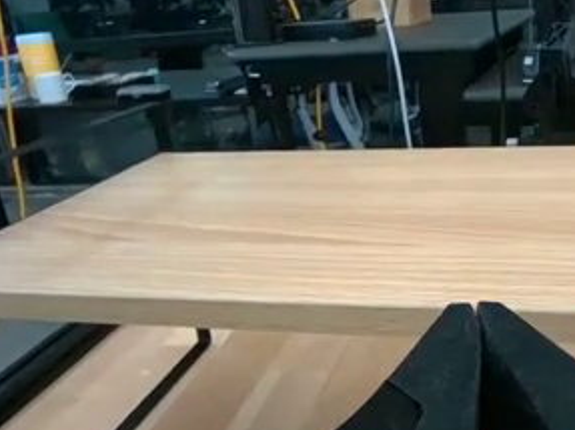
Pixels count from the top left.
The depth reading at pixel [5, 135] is 3.0 metres.
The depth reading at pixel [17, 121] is 2.8 metres.
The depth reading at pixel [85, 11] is 3.5 metres.
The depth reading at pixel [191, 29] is 3.4 metres.
